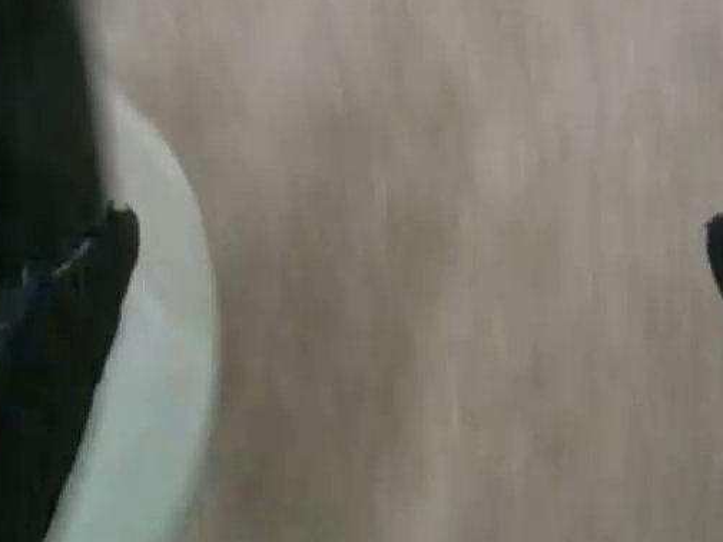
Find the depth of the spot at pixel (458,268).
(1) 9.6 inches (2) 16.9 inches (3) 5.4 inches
2

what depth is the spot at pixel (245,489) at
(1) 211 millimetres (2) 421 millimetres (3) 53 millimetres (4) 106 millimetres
2

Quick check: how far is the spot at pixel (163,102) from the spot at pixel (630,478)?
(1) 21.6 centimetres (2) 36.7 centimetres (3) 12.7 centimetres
2

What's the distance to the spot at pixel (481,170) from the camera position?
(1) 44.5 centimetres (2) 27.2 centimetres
1

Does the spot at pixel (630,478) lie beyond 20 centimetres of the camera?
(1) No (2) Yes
2

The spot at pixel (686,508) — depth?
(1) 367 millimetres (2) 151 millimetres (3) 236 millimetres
1

